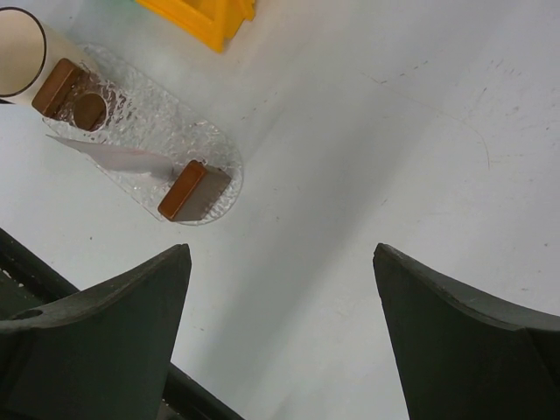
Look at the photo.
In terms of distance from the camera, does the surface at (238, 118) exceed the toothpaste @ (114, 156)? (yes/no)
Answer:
yes
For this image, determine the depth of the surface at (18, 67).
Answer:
Estimated at 0.361 m.
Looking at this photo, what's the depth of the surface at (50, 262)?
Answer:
It's 0.424 m away.
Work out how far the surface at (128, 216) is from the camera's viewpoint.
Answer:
About 0.406 m.
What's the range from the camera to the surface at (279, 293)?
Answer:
Roughly 0.377 m.
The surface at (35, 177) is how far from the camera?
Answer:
Estimated at 0.427 m.
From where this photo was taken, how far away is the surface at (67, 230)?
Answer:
I'd say 0.420 m.
